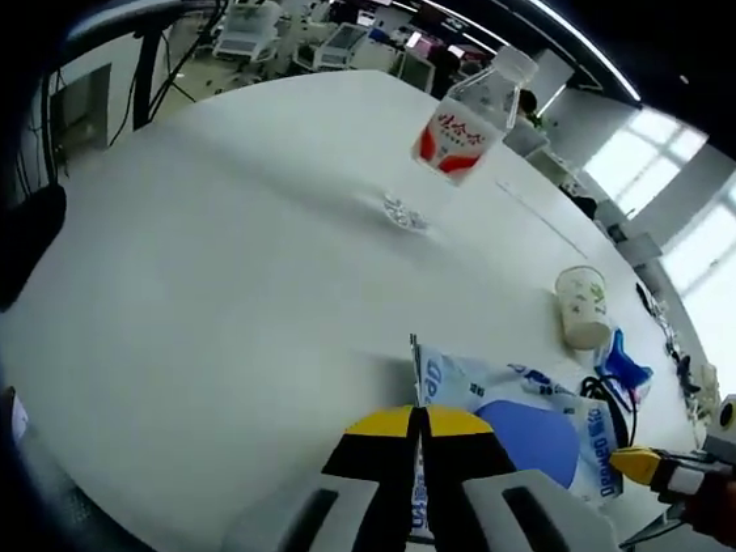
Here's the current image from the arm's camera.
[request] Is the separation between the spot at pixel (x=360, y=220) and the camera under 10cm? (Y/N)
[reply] N
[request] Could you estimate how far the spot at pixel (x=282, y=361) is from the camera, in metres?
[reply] 0.131
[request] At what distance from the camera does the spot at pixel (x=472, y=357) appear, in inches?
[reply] 7.1
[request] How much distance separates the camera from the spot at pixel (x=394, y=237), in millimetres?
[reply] 229
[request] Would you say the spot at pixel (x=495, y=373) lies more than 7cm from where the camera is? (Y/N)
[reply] Y
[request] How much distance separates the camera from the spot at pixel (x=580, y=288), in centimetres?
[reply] 24.0
